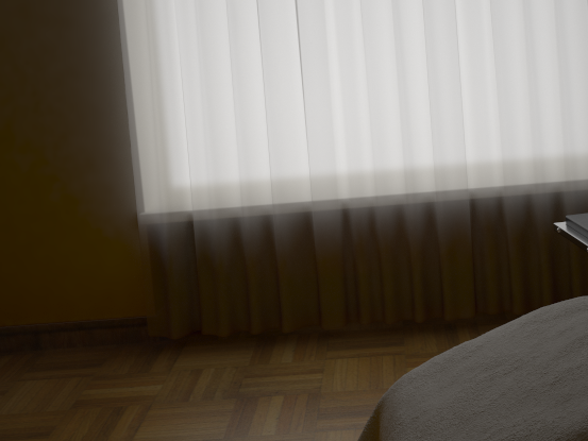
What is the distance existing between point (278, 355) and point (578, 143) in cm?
125

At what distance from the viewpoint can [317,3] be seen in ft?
10.3

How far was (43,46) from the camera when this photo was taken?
3349mm

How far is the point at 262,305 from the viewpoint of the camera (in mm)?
3398

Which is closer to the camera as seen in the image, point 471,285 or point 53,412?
point 53,412

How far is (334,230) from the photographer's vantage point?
330cm

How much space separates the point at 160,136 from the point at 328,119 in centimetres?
58

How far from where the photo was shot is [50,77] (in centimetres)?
337

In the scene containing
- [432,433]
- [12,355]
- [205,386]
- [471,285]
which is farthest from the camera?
[12,355]

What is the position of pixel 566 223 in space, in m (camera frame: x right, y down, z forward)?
(0.76, 0.01, 2.63)

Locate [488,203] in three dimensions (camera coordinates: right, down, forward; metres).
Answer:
(0.67, -0.06, 3.25)

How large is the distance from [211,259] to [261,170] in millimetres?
359

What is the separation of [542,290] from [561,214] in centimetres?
27

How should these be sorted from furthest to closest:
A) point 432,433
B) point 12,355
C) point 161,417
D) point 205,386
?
point 12,355 → point 205,386 → point 161,417 → point 432,433

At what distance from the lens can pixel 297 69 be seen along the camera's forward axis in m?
3.23

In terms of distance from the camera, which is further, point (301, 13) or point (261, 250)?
point (261, 250)

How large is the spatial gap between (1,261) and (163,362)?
0.73m

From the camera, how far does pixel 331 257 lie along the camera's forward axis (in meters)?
3.32

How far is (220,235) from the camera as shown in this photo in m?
3.34

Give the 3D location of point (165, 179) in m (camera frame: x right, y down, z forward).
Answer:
(-0.45, -0.15, 3.30)

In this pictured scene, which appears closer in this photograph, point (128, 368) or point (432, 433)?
point (432, 433)

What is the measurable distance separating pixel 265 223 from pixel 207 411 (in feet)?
2.36

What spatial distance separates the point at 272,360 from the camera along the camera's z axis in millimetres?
3254
